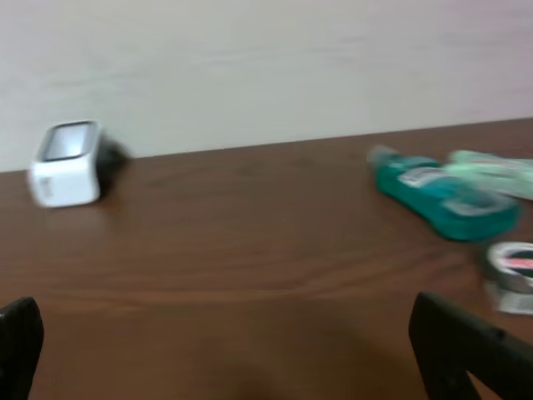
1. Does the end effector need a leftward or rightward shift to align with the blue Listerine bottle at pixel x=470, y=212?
right
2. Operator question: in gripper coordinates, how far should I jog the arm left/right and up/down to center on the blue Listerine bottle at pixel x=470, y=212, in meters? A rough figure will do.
0.24 meters right, then 0.08 meters down
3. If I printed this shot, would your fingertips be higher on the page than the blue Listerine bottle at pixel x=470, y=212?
no
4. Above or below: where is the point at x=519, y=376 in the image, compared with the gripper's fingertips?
below
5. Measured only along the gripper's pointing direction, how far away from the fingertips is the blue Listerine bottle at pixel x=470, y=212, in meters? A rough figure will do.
0.23 meters
